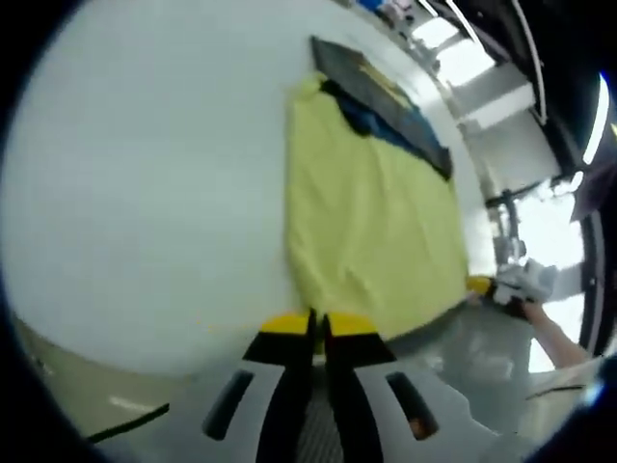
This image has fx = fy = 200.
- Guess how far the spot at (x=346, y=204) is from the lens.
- About 0.158m from the camera.
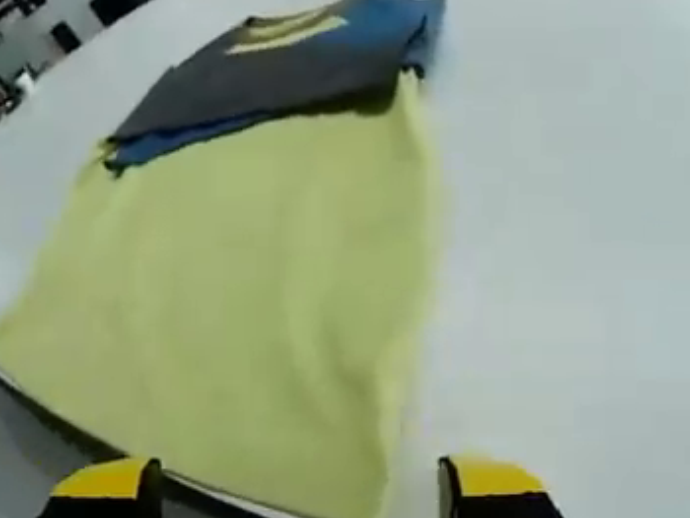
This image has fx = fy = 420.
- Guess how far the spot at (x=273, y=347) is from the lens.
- About 0.173m from the camera.
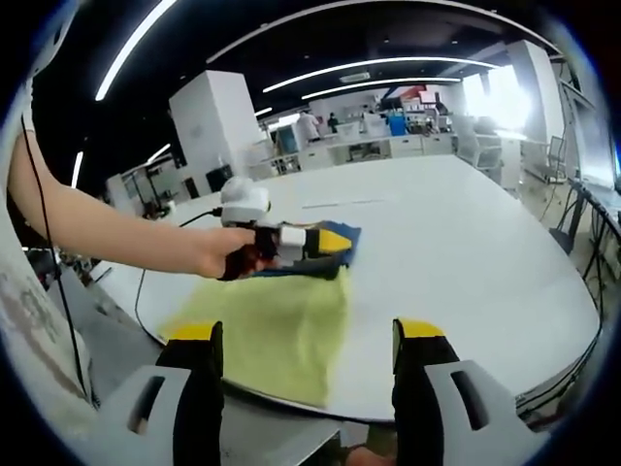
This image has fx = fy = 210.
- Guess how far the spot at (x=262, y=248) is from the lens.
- About 0.270m from the camera.
